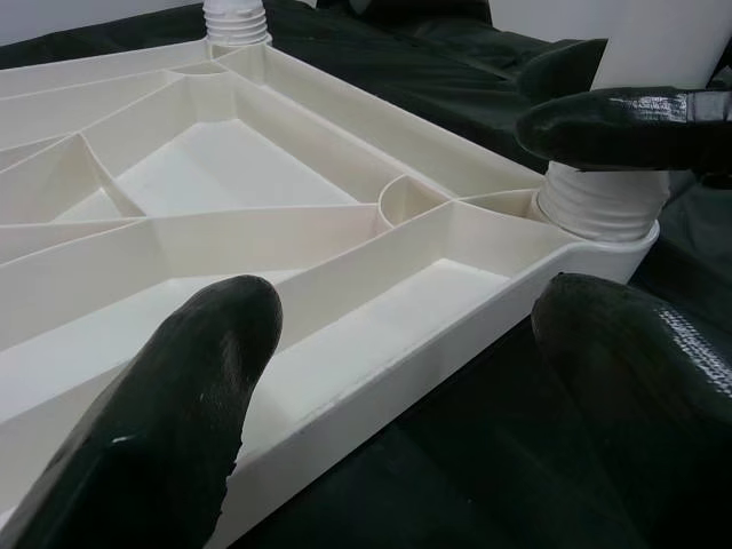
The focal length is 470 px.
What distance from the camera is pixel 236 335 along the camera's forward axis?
0.258ft

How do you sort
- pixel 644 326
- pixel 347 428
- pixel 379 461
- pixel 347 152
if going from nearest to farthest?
pixel 644 326, pixel 347 428, pixel 379 461, pixel 347 152

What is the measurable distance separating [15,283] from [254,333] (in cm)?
11.5

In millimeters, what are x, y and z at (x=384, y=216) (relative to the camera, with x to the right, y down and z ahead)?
(6, -23, 184)

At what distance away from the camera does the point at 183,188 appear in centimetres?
24.2

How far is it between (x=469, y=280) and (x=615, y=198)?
60mm

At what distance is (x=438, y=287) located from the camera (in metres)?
0.183

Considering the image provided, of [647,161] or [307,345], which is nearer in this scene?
[647,161]

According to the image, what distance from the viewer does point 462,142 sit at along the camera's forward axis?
0.740 feet

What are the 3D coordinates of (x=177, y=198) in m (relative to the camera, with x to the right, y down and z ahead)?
(-0.098, -0.039, 0.235)

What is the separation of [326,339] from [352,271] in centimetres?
2.6

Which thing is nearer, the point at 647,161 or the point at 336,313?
the point at 647,161

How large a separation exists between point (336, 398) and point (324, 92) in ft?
0.762

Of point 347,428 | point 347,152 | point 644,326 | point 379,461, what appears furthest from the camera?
point 347,152

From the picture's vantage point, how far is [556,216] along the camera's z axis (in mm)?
167

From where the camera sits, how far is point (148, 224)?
163 millimetres

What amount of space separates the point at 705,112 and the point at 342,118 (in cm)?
20.0

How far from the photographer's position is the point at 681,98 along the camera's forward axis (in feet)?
0.412

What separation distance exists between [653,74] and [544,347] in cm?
9.4

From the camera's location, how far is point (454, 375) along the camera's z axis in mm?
173

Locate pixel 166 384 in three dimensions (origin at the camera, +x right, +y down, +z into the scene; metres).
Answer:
(-0.026, 0.014, 0.060)

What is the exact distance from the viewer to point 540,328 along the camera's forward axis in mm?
93
